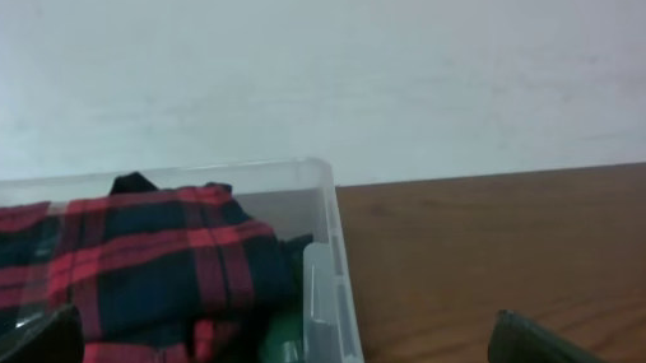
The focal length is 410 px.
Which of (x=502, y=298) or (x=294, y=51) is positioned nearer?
(x=502, y=298)

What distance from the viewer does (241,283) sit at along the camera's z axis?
0.23 m

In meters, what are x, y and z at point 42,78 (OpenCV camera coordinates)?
(-0.398, -0.147, 0.552)

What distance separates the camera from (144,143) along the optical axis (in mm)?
599

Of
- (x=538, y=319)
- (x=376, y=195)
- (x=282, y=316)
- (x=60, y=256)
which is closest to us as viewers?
(x=60, y=256)

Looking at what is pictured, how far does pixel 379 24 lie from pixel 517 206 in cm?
29.8

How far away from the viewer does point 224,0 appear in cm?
52.9

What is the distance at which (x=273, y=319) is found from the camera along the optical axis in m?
0.28

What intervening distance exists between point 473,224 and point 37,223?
0.46 m

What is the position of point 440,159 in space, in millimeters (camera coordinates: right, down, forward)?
(173, -32, 637)

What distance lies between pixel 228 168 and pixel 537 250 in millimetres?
343

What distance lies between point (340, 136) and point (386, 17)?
171mm

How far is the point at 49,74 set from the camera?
0.55m

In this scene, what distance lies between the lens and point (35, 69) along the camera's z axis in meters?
0.55

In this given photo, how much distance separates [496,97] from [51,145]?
2.155ft

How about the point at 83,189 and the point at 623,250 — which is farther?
the point at 623,250

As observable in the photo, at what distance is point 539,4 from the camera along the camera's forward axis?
21.99 inches

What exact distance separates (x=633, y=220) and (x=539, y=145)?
0.540 ft

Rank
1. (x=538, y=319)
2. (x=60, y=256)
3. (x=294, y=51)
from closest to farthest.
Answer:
(x=60, y=256), (x=538, y=319), (x=294, y=51)

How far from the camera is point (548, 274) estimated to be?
42.9 centimetres

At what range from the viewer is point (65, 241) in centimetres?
23.5

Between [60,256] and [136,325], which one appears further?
[60,256]

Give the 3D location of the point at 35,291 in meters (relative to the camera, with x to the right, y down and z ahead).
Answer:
(-0.151, 0.058, 0.202)
